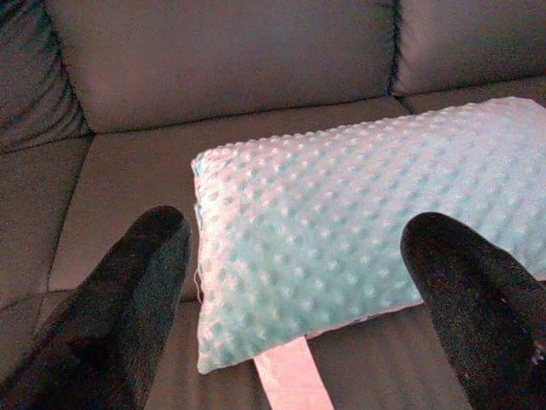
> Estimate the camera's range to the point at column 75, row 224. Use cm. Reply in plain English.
From the lens, the point at column 75, row 224 is about 44.8 centimetres away.
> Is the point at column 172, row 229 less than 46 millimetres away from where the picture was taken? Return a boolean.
false
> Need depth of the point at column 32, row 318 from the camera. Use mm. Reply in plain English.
The point at column 32, row 318 appears at a camera distance of 370 millimetres.
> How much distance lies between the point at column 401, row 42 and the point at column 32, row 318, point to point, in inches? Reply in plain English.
The distance separating the point at column 401, row 42 and the point at column 32, row 318 is roughly 25.4 inches.
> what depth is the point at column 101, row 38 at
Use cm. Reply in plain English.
The depth of the point at column 101, row 38 is 51.1 centimetres.
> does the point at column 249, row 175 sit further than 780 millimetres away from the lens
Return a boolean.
false
